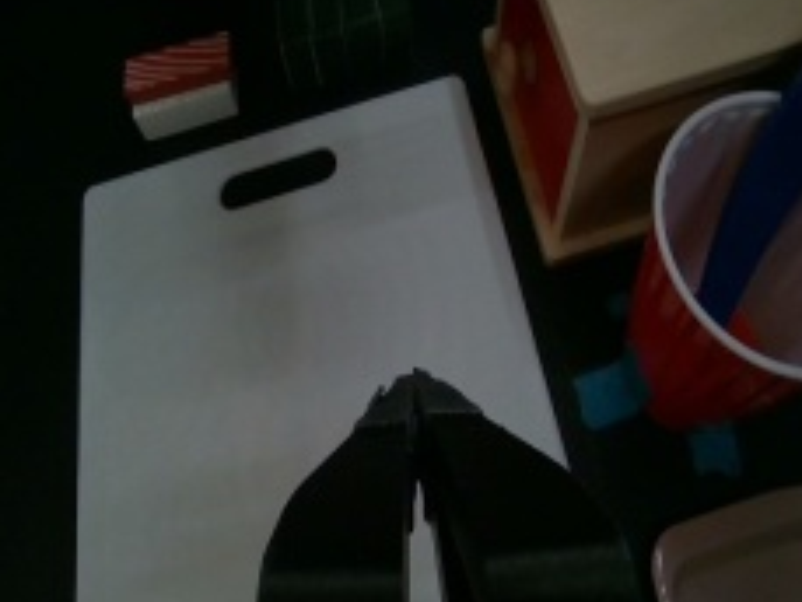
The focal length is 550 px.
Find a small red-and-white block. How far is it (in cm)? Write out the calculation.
Pixel: (187, 85)
Edges: (131, 102), (229, 73)
Apparent size = √((229 − 131)² + (102 − 73)²) = 102 px
Physical size ≈ 7.1 cm
Depth = focal length × physical size / apparent size = 550 × 7.1 / 102 = 38.3 cm
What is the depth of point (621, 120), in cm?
26.4
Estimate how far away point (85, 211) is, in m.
0.388
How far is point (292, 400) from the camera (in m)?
0.326
